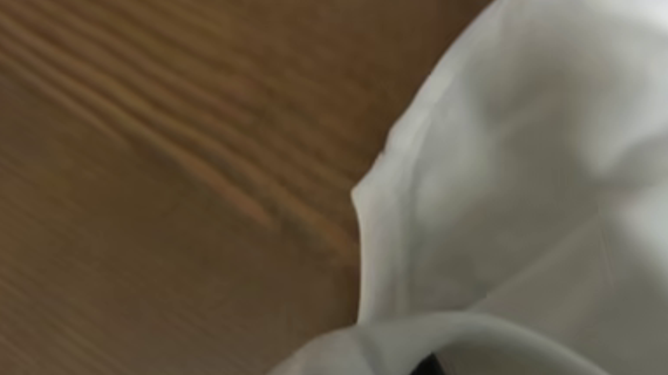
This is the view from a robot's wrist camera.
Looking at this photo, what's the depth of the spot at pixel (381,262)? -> That's 24.0 cm.
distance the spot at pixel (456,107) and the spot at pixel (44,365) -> 20.5 cm
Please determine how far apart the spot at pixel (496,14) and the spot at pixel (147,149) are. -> Close to 18.1 cm.
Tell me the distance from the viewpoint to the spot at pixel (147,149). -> It's 26.5 cm away.
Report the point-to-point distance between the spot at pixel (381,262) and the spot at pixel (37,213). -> Straight line: 15.1 cm.
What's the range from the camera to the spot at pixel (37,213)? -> The spot at pixel (37,213) sits about 25.7 cm away.
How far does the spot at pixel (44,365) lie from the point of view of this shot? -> 23.9 cm or so.
